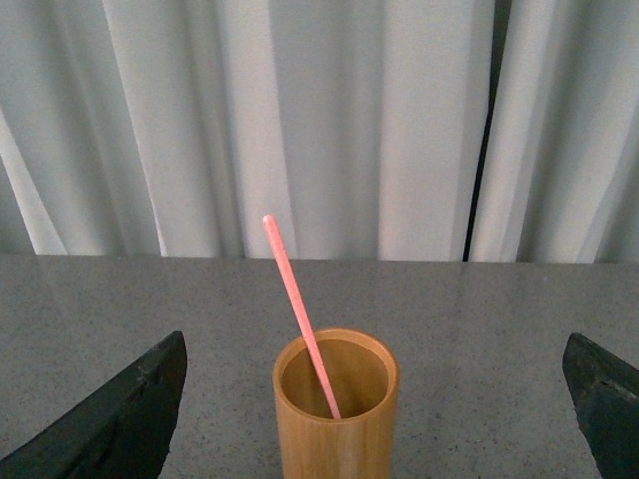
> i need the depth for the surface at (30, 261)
67.5cm or so.
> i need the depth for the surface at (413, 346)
49.7cm or so.
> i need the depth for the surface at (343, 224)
65.1cm or so.
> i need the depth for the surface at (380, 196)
60.7cm or so.
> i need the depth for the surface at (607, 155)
54.4cm or so.
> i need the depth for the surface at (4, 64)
53.2cm or so.
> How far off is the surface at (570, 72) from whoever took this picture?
It's about 53.4cm away.
